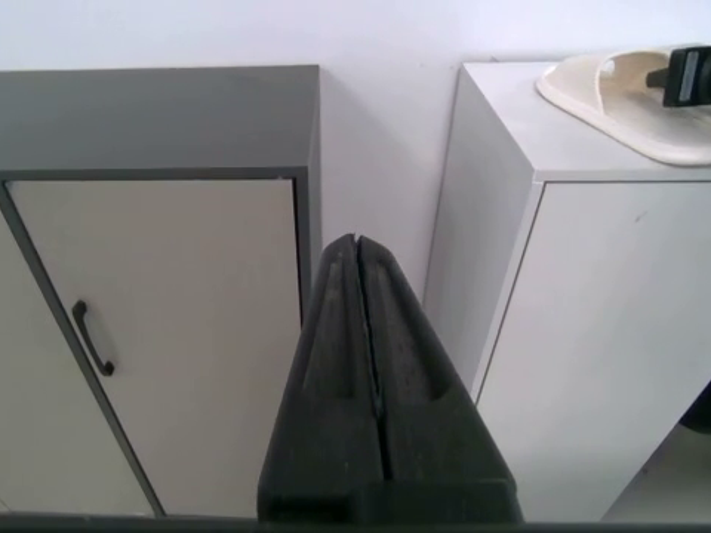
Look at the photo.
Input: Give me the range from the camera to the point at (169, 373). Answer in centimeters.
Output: 58.9 cm or so.
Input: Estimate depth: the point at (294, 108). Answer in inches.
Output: 20.8 in or so.
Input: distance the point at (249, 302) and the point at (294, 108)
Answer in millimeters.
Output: The distance is about 212 mm.
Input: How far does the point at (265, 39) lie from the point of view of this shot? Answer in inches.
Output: 25.0 in from the camera.
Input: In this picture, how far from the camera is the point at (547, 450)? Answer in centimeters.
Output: 72.4 cm, roughly.
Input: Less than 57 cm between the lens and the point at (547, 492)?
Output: No.
